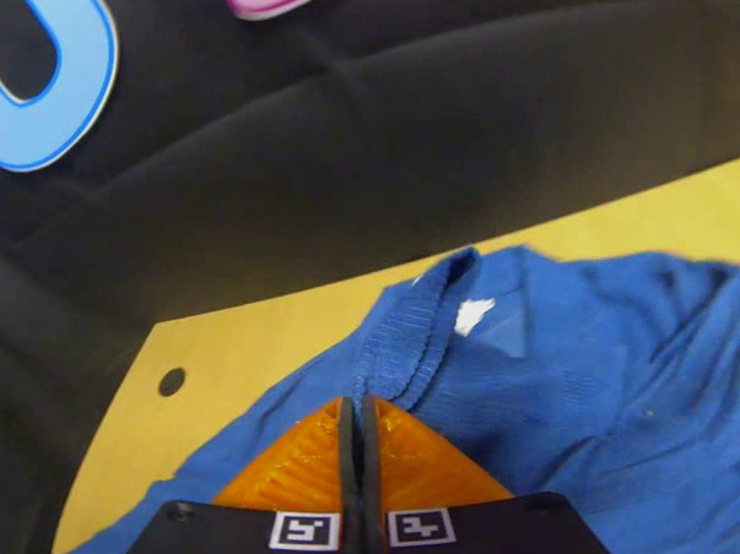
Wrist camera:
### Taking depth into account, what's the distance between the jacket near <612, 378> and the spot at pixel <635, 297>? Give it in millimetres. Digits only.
88

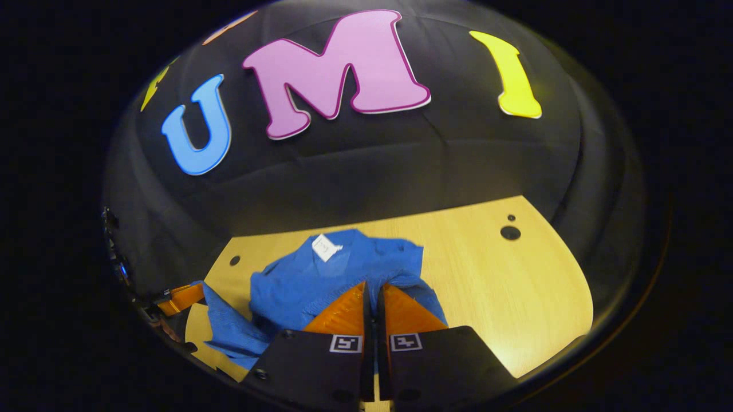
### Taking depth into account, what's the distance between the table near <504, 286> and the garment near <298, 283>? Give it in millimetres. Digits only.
453

